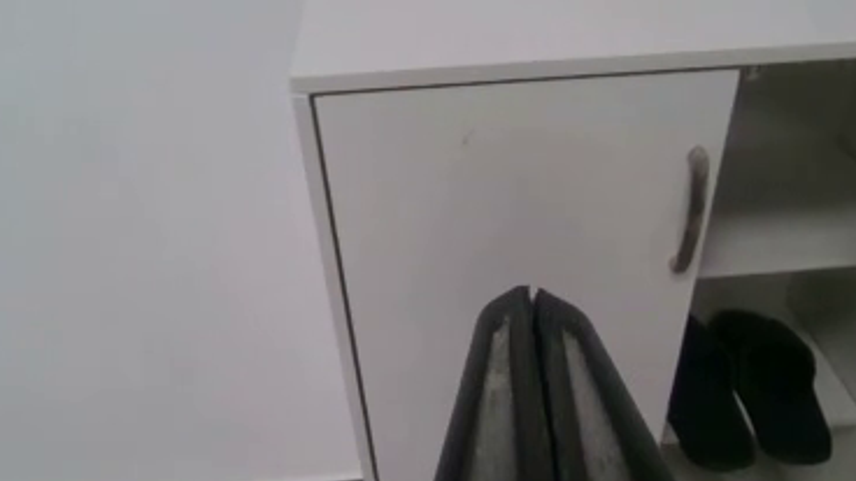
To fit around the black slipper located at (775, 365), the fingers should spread 8.1 centimeters.
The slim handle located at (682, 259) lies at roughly 48.8 centimeters from the camera.
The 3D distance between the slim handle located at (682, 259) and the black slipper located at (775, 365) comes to 33.5 centimeters.
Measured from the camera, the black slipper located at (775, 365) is 76.7 centimeters away.
